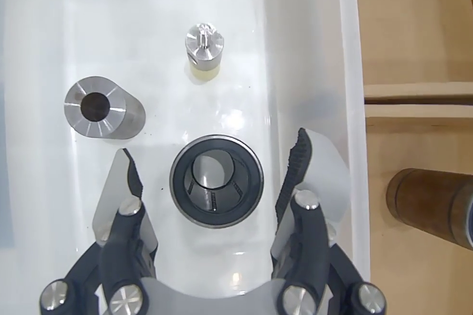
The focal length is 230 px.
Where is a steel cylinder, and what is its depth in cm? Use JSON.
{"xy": [104, 108], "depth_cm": 14.7}
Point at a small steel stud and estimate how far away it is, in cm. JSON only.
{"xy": [205, 45], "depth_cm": 14.6}
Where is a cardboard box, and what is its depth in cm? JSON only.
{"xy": [418, 21], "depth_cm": 20.6}
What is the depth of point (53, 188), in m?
0.185
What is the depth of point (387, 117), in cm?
14.7
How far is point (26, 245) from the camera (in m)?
0.183
